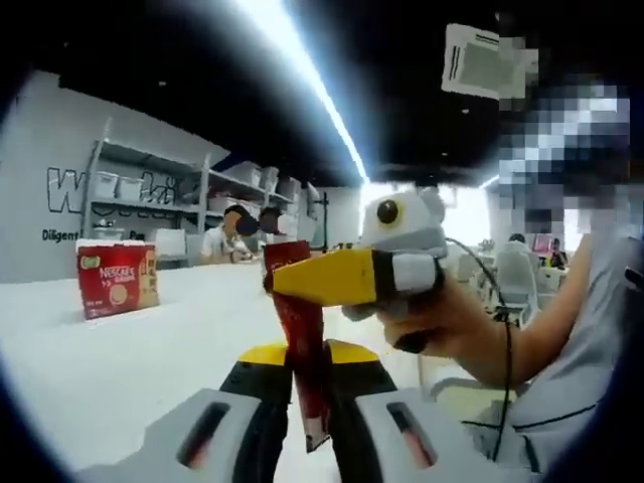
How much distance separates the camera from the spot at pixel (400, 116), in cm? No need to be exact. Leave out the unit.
244
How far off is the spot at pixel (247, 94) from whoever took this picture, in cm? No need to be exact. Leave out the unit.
207
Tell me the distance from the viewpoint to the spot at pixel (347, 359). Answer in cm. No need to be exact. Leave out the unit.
8
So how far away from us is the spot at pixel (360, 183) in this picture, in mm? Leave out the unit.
5047
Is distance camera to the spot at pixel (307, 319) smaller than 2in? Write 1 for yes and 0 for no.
0
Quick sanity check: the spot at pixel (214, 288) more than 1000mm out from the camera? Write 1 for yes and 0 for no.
0
